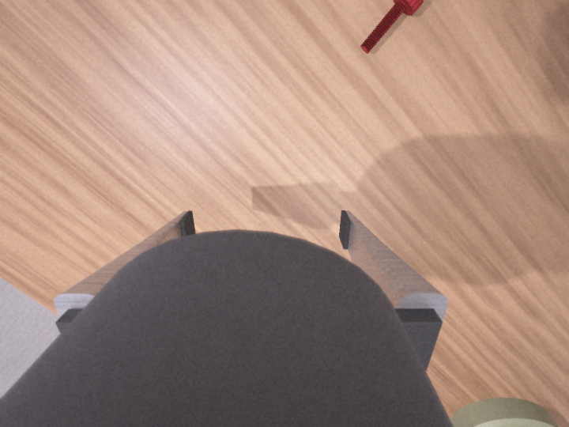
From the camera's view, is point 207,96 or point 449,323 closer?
point 207,96

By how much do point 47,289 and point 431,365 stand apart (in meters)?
0.361

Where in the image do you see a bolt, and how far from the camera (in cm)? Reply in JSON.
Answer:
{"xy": [390, 19], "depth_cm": 13.0}

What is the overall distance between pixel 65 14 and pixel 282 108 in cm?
13.7

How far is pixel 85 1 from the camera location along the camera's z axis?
0.497ft

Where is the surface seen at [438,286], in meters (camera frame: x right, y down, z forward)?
(0.116, 0.055, 0.201)

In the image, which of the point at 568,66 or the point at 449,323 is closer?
the point at 568,66

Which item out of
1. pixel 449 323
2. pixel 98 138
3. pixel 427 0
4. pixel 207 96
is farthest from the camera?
pixel 449 323

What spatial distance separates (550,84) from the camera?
14.1 centimetres

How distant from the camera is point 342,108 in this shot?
0.520ft

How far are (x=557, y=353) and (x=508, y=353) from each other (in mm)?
35

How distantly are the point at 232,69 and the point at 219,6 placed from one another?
0.101ft

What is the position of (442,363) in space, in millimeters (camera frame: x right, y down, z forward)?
(138, 130, 233)

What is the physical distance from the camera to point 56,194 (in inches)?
8.21

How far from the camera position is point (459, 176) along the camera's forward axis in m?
0.166

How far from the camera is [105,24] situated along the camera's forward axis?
0.155 meters

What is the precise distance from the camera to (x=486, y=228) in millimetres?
178

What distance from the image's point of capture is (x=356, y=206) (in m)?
0.183
